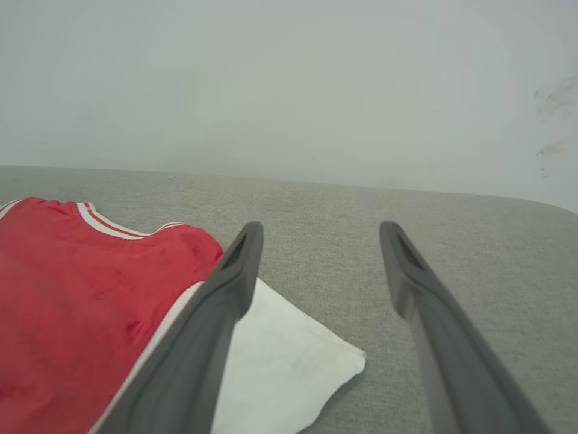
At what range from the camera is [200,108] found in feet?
1.966

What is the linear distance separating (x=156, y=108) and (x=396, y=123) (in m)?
0.482

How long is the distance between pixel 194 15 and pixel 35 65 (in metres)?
0.396

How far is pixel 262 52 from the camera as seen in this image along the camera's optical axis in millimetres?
515

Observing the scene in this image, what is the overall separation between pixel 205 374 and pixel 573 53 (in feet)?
2.090

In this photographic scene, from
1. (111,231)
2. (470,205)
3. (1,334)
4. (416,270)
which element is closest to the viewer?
(416,270)

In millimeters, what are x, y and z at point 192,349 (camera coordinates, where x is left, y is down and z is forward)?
(21, 29, 66)

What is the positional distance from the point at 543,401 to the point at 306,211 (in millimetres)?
258

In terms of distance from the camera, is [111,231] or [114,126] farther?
[114,126]

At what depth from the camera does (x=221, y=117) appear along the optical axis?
1.958 feet

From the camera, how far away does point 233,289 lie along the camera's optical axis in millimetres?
83

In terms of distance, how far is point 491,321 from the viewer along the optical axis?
0.207 metres

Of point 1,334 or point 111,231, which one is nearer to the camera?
point 1,334

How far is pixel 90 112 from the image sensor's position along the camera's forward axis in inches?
26.28

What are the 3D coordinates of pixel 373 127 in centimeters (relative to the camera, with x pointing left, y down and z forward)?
(-15.7, -16.7, 53.2)

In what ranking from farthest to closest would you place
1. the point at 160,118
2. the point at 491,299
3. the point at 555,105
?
the point at 160,118
the point at 555,105
the point at 491,299

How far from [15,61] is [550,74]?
3.402ft

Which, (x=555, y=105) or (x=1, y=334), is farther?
(x=555, y=105)

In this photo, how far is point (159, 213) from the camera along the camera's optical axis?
34.6 centimetres

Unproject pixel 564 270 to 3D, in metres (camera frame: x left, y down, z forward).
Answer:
(-0.262, 0.051, 0.249)

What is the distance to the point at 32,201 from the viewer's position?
362 mm

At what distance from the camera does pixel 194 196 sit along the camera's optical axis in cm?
38.5

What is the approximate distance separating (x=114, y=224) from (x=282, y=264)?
193 mm
